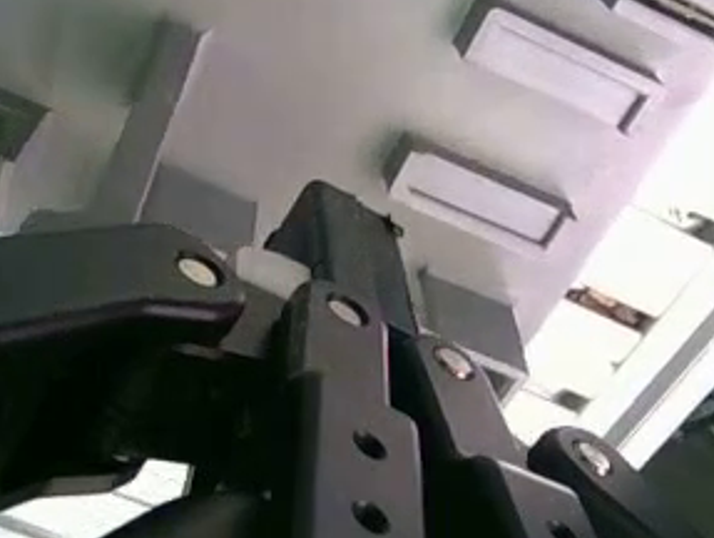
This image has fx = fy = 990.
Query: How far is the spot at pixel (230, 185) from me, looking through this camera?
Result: I'd estimate 0.313 meters.
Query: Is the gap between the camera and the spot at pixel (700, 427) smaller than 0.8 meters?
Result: No
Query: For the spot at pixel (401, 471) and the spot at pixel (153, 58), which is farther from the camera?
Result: The spot at pixel (153, 58) is further away.
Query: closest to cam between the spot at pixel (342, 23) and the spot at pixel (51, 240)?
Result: I'd say the spot at pixel (51, 240).
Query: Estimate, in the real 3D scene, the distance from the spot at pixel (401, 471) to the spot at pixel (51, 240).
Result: The distance is about 0.045 meters.
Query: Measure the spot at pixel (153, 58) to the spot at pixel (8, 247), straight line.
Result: I get 0.202 meters.
